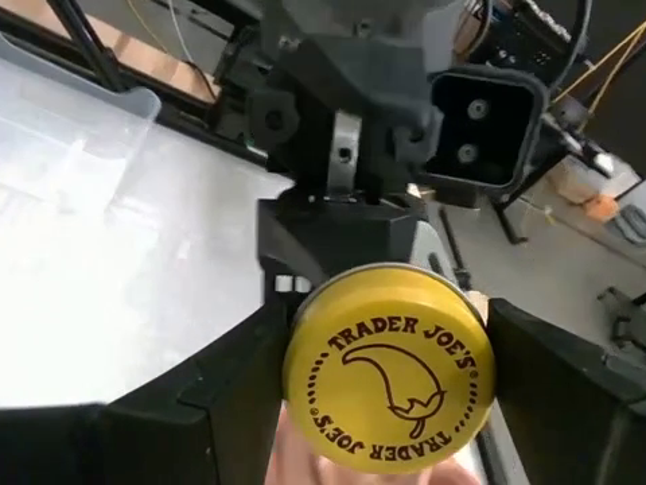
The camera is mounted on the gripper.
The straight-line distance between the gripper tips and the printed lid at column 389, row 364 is 2.1 cm.
